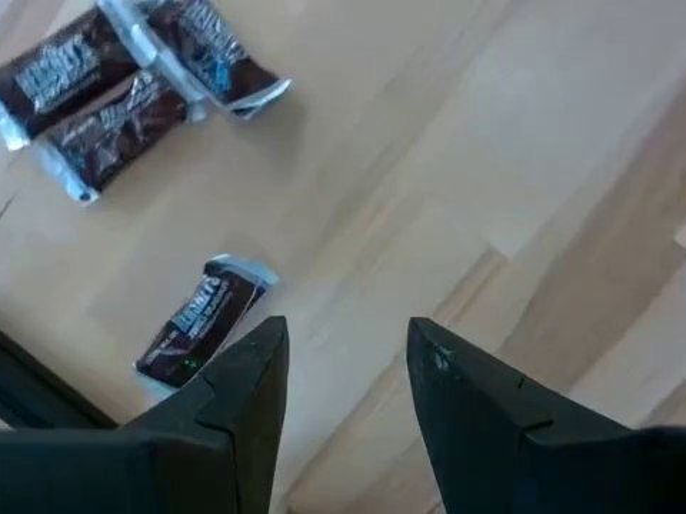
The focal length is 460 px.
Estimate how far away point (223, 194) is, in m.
0.208
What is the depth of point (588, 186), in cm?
19.3
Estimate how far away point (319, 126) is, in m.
0.201
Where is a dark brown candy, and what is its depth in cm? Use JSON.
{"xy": [36, 90], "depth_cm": 19.7}
